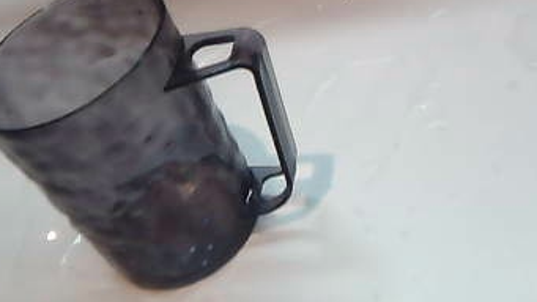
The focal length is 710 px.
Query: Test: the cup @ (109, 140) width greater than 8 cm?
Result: yes
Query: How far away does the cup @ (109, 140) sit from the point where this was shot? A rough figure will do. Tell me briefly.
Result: The cup @ (109, 140) sits about 23 cm away.
